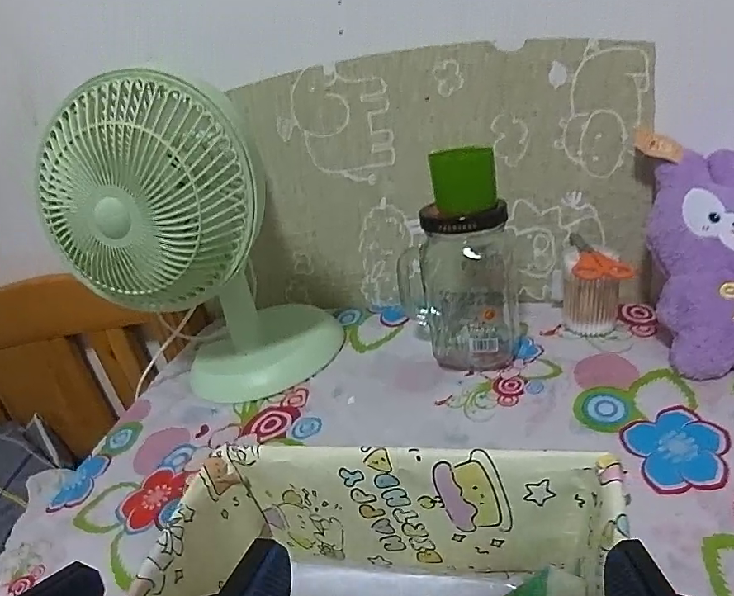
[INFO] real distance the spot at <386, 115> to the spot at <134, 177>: 26.8 centimetres
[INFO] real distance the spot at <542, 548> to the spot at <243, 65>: 54.6 centimetres
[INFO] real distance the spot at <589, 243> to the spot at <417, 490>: 37.9 centimetres
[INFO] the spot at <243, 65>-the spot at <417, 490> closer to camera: the spot at <417, 490>
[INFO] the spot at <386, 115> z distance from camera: 50.9 centimetres
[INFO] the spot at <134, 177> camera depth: 34.4 centimetres
